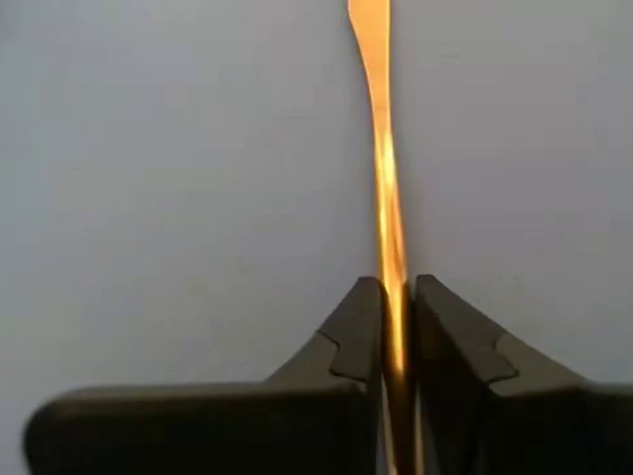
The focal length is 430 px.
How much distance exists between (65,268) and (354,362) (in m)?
0.097

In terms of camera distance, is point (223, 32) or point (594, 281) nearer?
point (594, 281)

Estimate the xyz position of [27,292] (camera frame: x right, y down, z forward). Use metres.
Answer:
(-0.080, 0.015, 0.125)

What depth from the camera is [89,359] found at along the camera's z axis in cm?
11.4

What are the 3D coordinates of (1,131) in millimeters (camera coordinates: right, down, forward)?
(-104, -35, 151)

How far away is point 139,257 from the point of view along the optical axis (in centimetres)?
12.3

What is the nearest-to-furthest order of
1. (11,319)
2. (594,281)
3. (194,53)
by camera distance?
1. (594,281)
2. (11,319)
3. (194,53)

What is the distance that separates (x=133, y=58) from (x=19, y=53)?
0.152 ft

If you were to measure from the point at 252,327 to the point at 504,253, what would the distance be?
6.6 cm

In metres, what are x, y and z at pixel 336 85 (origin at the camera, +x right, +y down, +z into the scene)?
(0.007, -0.048, 0.136)

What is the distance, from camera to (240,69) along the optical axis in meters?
0.145

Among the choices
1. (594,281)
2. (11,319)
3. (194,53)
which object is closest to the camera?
(594,281)

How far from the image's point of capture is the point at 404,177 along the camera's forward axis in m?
0.119

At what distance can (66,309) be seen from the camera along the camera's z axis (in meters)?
0.120

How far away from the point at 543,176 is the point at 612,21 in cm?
6.4

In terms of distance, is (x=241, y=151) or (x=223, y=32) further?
(x=223, y=32)

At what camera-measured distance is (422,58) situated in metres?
0.135

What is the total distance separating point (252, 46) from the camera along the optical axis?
0.487 ft

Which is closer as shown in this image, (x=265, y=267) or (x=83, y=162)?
(x=265, y=267)

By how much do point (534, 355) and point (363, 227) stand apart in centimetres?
5.8

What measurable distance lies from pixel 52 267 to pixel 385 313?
95 millimetres

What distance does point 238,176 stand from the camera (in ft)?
0.421

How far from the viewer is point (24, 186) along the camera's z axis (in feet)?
0.460
